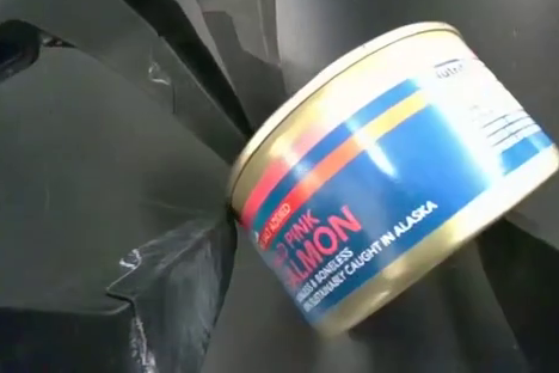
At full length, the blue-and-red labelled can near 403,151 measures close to 7.4 centimeters.
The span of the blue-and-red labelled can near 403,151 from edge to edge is 4.8 centimeters.
